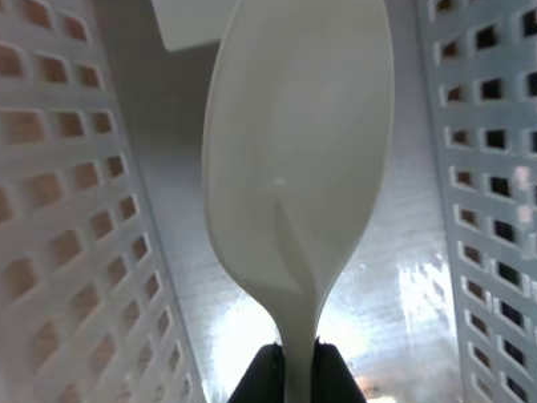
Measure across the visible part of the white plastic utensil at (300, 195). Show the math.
Actual size ≈ 3.1 cm
Endpoints: (205, 182), (372, 205)
Size in the image = sqrt((372 - 205)^2 + (205 - 182)^2) = 169 px
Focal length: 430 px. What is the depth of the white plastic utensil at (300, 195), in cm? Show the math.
Depth = focal length * actual size / size in the image = 430 * 3.1 / 169 = 7.9 cm
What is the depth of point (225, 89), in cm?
7.3
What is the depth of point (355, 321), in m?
0.170
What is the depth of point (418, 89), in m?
0.152
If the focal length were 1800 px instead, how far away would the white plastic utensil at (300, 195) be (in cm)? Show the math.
Depth = focal length * actual size / size in the image = 1800 * 3.1 / 169 = 33.0 cm
